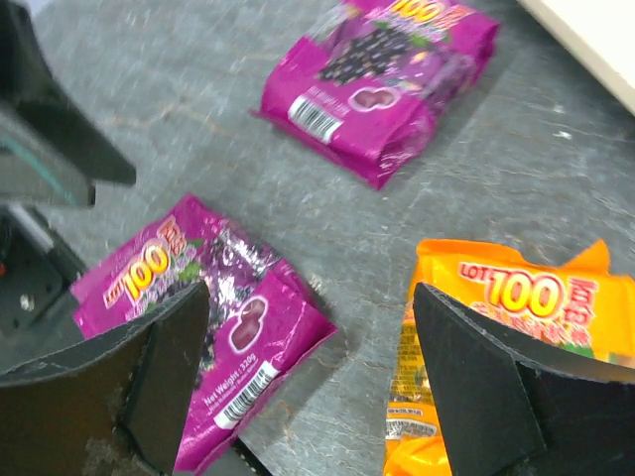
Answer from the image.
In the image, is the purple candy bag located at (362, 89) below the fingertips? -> No.
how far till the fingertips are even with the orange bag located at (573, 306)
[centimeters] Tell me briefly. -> Something like 3.4 centimetres.
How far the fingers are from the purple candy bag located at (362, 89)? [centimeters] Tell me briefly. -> 21.7 centimetres in a straight line.
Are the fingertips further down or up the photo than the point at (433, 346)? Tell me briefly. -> In the photo, the fingertips appear further up.
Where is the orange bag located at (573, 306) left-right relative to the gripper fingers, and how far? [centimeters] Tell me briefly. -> From here, 15.4 centimetres right.
